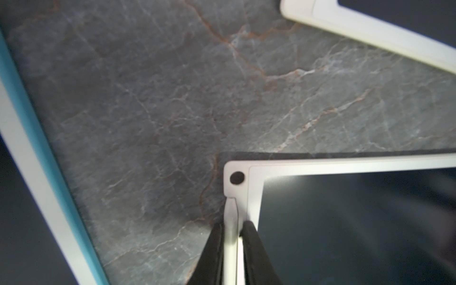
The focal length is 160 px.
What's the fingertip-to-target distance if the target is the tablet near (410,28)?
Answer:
0.13 m
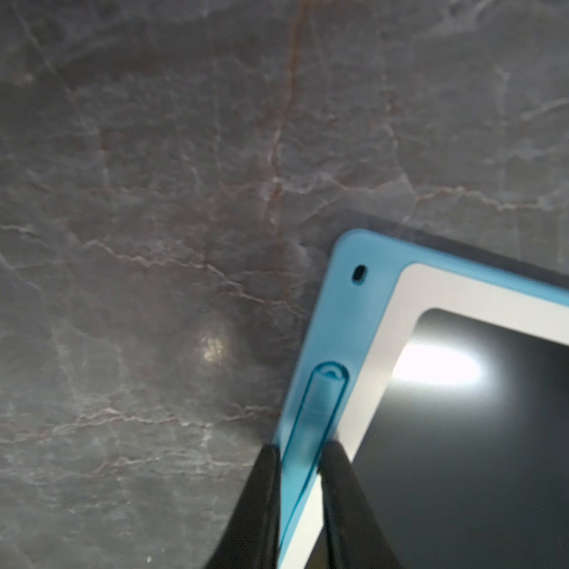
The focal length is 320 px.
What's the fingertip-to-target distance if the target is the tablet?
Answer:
0.07 m
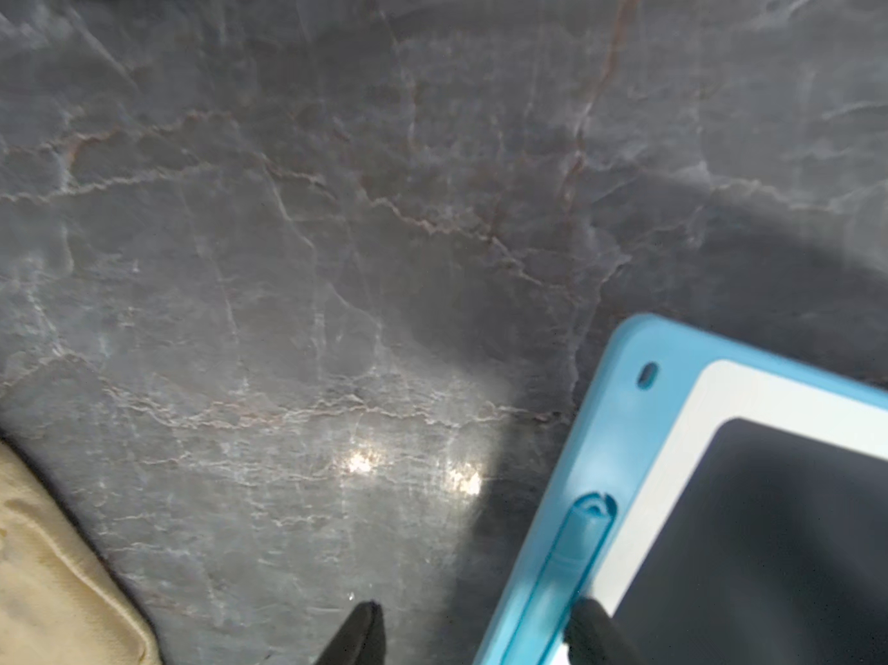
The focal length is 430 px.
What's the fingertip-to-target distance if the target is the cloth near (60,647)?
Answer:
0.15 m
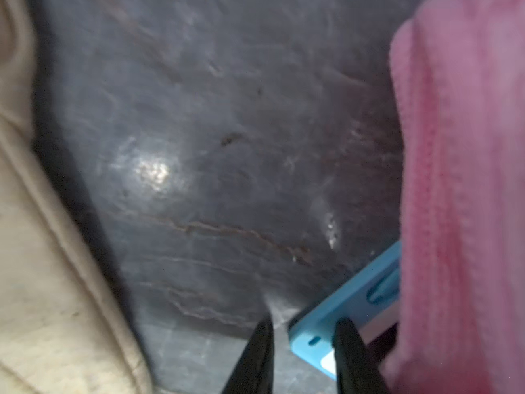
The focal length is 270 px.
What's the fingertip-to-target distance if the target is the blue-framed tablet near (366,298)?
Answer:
0.03 m
